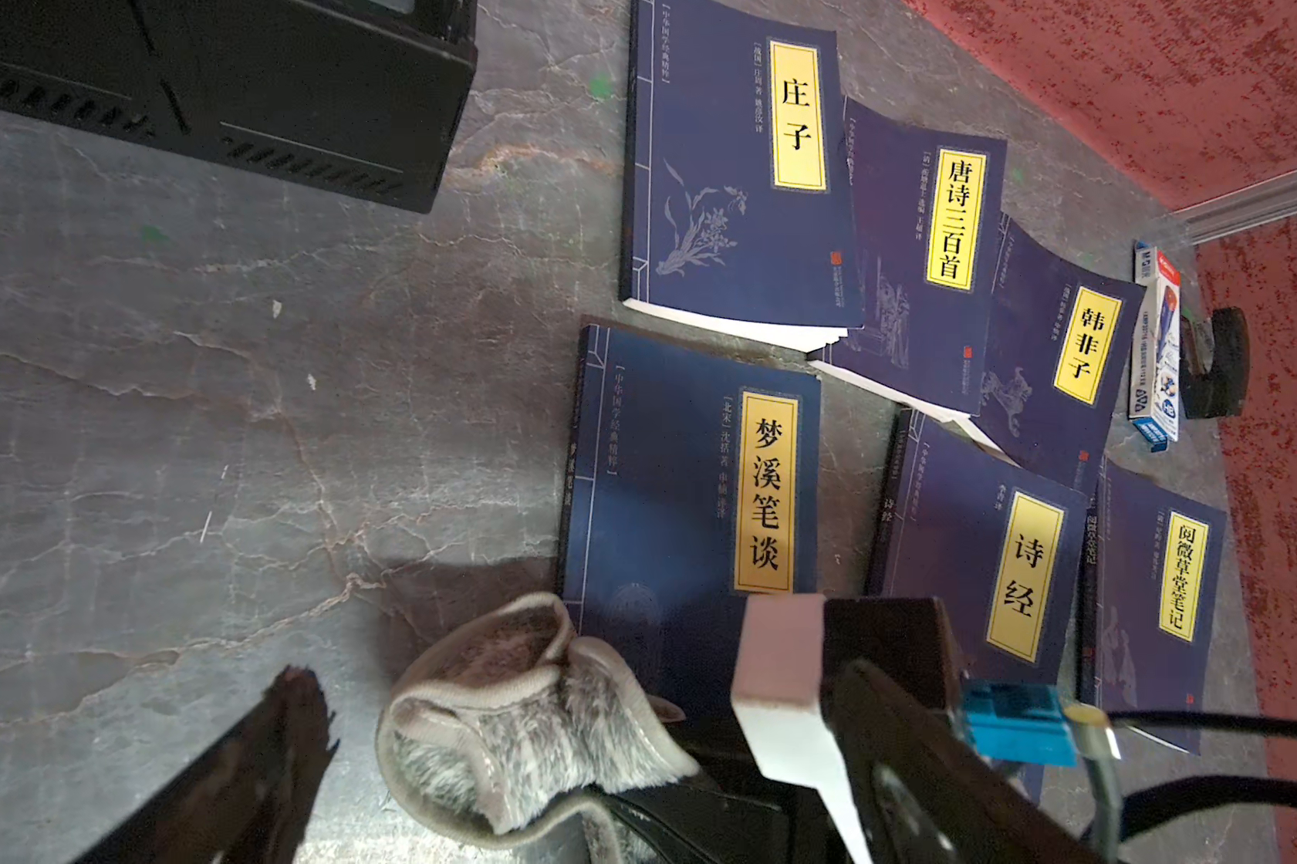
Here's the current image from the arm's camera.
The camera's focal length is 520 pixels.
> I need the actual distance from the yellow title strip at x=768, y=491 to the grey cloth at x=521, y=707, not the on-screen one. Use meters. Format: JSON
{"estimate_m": 0.163}
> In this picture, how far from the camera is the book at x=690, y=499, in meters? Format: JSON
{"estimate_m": 0.254}
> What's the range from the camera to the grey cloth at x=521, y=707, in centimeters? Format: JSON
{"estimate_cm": 17.2}
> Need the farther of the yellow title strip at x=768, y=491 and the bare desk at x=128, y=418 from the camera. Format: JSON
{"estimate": "yellow title strip"}
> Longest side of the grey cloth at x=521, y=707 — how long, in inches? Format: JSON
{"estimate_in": 3.5}
